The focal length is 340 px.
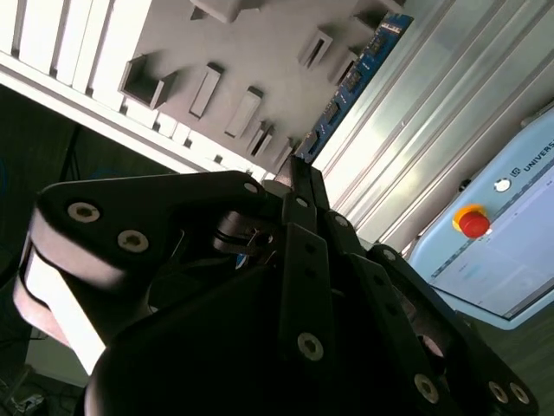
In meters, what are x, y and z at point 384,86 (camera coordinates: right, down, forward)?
(0.114, -0.124, 0.358)

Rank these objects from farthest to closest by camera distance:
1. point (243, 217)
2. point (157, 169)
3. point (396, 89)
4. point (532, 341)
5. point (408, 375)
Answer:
point (532, 341)
point (157, 169)
point (396, 89)
point (243, 217)
point (408, 375)

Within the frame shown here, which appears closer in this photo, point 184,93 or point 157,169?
point 184,93

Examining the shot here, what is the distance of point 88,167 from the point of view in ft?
4.333

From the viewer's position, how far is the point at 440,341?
0.102 metres

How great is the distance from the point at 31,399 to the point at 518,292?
2672 millimetres

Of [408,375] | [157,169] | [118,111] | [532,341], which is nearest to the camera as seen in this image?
[408,375]

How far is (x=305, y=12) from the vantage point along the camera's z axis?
322 mm

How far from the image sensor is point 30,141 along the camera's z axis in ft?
4.266

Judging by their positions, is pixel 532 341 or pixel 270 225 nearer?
pixel 270 225

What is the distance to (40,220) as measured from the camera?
0.071 meters

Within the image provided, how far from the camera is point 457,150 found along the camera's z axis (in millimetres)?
389

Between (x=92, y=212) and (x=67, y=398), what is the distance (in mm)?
2611

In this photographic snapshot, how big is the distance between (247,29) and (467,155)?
280 millimetres

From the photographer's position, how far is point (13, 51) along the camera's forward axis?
1.175 feet

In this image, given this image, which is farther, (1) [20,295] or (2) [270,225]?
(2) [270,225]

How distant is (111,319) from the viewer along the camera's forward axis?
6.9 cm

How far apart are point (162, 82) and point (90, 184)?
10.68 inches

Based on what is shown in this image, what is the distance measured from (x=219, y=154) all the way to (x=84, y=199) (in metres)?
0.337

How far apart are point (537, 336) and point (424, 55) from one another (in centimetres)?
199.4

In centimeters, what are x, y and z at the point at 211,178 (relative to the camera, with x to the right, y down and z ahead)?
(-2.0, -0.8, 11.0)

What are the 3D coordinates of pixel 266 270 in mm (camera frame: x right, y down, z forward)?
(-3, 17, 91)

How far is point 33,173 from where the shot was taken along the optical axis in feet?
4.500
